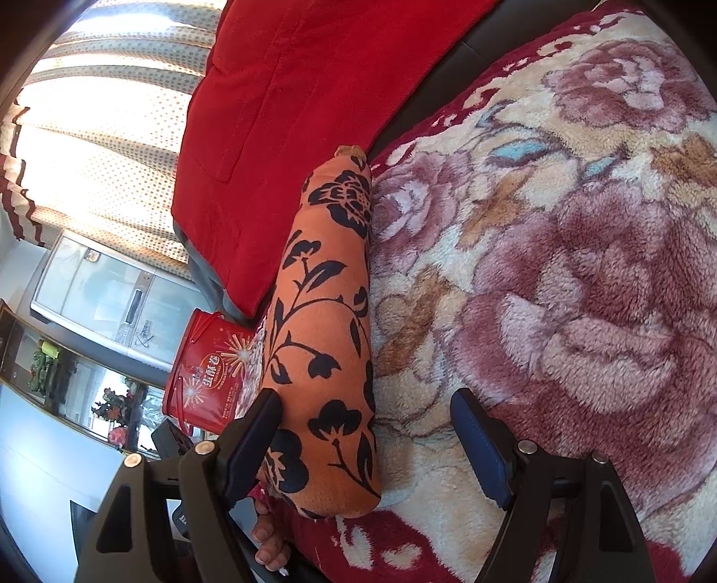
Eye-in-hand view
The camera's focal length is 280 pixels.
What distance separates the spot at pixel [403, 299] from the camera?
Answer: Around 182 mm
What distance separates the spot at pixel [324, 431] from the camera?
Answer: Around 115 mm
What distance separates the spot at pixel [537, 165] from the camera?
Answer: Around 119 mm
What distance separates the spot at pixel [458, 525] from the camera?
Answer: Around 93 mm
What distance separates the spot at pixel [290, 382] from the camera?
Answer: Around 124 mm
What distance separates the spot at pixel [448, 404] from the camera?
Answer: Around 126 mm
